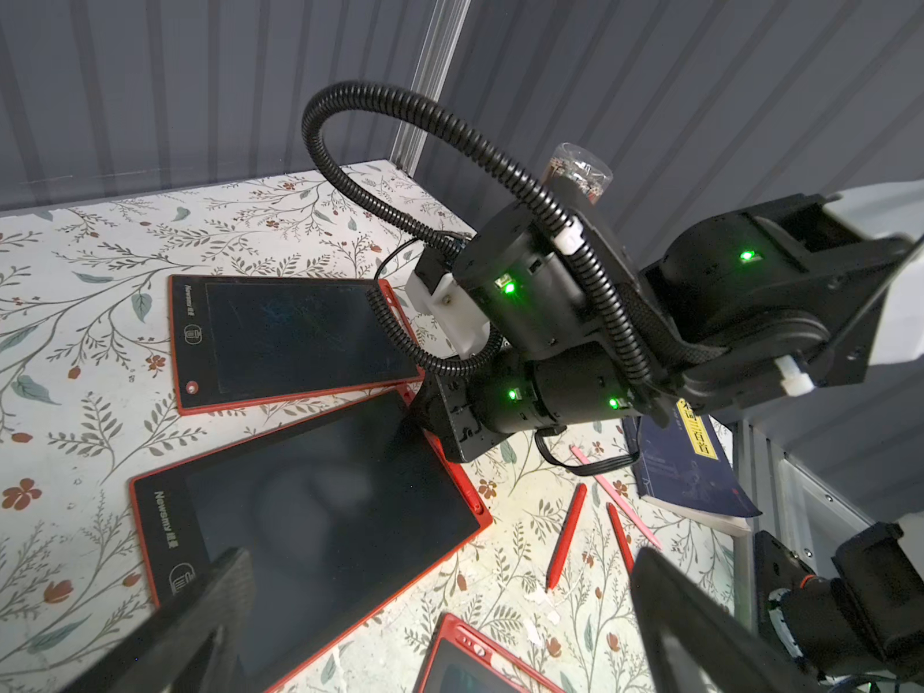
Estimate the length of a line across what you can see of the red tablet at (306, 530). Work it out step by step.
Actual size ~ 14.4 cm
Edge pixels: (243, 442), (368, 617)
Apparent size = sqrt((368 - 243)**2 + (617 - 442)**2) = 215 px
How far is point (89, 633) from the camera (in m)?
0.200
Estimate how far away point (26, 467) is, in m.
0.232
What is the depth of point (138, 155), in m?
0.415
